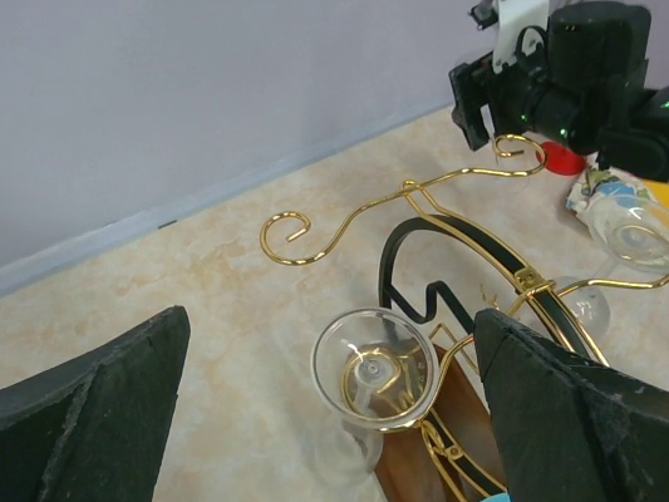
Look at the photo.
Estimate how far from the lens the spot at 206,478 is.
1: 29.7 inches
2: 18.9 inches
2
I'm checking: the spot at 132,177 further than 30 inches from the camera?
1: No
2: Yes
1
quick check: the spot at 608,458 or the spot at 348,97 closer to cam?
1: the spot at 348,97
2: the spot at 608,458
2
distance camera the spot at 388,324
1: 11.1 inches
2: 5.1 inches
1
